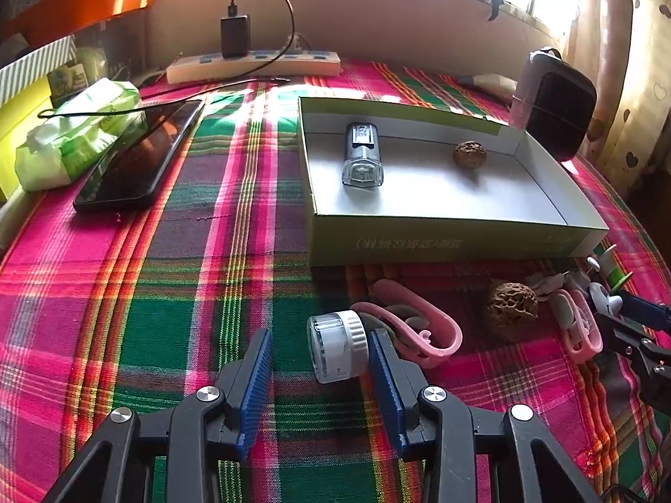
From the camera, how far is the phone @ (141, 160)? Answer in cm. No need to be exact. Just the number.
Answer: 19
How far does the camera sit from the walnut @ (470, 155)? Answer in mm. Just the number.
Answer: 215
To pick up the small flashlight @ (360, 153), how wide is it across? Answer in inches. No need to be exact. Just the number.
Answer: 1
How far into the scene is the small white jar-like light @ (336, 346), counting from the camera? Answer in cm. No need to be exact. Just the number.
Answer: 10
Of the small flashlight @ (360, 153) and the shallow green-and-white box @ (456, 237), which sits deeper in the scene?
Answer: small flashlight
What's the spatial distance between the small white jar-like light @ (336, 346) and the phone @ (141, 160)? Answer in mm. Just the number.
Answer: 202
